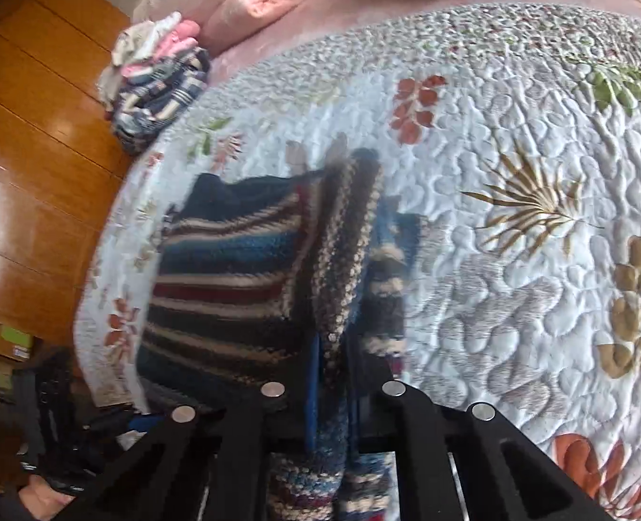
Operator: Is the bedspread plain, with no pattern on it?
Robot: No, it has leaf patterns.
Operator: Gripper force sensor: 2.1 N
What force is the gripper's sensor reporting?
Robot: 2.1 N
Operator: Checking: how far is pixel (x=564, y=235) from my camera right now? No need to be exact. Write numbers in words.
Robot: Thirteen centimetres
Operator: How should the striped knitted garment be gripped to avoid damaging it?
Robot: Gently, without snagging the knit.
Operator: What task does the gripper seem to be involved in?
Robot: It seems to be folding or handling a striped knitted garment on a bed.
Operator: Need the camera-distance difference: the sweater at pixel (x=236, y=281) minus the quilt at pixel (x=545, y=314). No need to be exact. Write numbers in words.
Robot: Five centimetres
